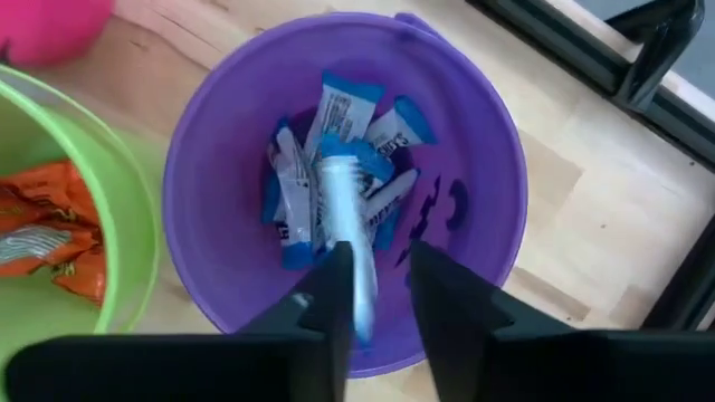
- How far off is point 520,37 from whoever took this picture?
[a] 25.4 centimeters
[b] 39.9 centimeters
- a
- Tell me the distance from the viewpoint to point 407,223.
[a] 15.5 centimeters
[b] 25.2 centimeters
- b
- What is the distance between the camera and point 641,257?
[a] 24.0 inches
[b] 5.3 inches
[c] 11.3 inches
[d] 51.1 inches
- c
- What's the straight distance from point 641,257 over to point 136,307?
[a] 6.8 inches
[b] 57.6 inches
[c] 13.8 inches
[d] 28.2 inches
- c
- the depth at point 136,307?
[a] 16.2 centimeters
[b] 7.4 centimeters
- a
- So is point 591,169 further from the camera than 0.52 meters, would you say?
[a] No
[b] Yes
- a
